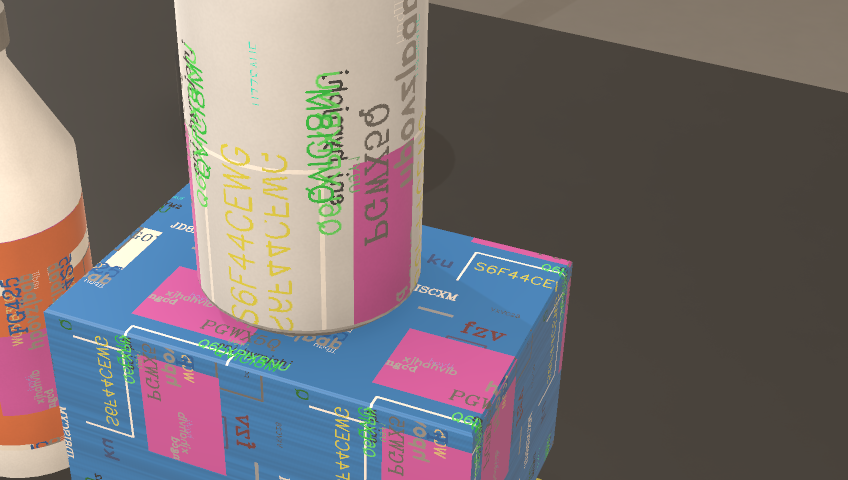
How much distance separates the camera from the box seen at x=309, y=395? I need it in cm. 34.6
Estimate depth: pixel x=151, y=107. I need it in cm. 80.6
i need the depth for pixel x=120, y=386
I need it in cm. 37.4
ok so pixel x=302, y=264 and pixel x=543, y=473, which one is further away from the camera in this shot pixel x=543, y=473
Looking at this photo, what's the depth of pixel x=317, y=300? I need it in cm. 35.1
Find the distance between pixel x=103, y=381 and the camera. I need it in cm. 37.6
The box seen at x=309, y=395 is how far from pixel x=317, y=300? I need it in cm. 2.6
